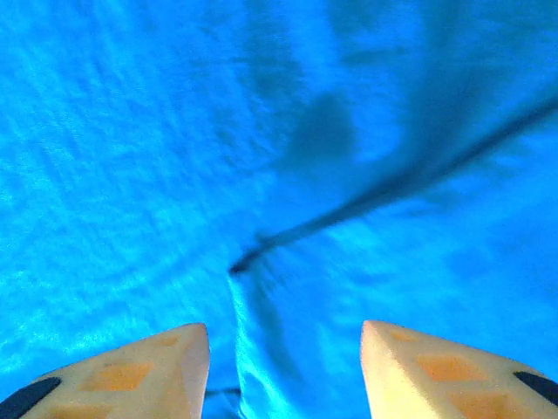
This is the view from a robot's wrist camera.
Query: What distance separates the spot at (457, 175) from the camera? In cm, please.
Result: 12.9
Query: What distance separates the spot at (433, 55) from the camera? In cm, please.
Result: 11.8
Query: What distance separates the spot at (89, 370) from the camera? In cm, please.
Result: 6.6
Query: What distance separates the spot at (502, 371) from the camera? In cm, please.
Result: 6.3
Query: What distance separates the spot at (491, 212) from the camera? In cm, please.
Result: 13.1
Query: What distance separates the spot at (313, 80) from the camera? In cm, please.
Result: 12.4
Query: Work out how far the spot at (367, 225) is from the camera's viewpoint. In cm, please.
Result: 13.6
